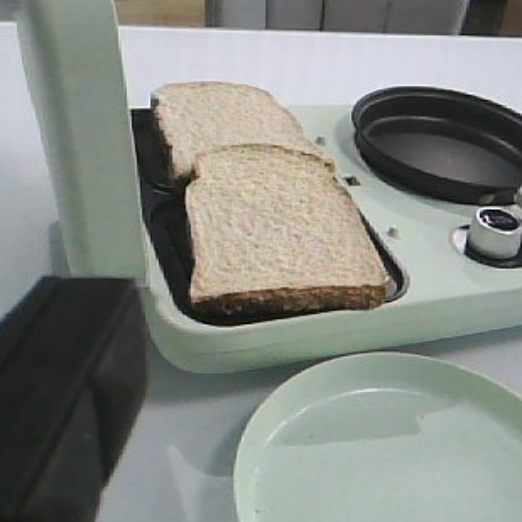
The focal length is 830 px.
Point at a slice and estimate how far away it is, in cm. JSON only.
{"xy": [279, 235], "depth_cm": 47.5}
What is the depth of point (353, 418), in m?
0.454
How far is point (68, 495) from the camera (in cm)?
7.9
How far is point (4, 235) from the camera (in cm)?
54.9
